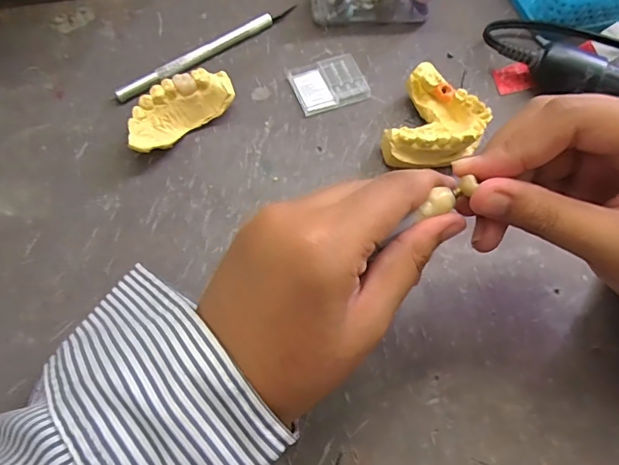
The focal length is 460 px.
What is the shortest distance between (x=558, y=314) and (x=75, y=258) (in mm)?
260

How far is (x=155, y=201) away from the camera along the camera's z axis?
26.2 cm

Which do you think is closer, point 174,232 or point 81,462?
point 81,462

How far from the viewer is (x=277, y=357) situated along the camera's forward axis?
0.153m

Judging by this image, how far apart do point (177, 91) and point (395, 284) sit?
175 mm

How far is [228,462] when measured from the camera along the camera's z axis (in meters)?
0.154

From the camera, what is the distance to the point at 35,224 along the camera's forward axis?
0.829 ft

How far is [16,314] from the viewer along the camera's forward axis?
0.233m

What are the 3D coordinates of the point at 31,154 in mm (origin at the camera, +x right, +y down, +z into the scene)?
(-163, -46, 270)

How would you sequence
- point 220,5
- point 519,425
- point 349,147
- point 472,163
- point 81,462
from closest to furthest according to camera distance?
point 81,462 → point 472,163 → point 519,425 → point 349,147 → point 220,5

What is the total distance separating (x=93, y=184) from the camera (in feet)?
0.868

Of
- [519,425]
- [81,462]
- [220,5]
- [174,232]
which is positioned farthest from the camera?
[220,5]

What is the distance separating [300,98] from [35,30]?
0.183 m

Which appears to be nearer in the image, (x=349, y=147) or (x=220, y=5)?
(x=349, y=147)

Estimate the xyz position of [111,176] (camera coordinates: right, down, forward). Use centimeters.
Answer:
(-11.5, -3.2, 26.7)

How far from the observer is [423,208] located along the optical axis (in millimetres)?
179

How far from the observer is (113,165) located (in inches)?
10.61

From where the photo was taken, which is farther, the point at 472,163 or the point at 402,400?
the point at 402,400

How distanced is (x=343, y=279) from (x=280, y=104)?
17.6cm

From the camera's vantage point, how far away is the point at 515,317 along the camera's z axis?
9.68 inches

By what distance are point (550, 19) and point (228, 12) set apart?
0.720 feet

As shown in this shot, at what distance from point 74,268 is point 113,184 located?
2.07 inches

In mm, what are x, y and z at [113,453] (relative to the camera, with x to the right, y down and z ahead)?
(-63, 71, 148)
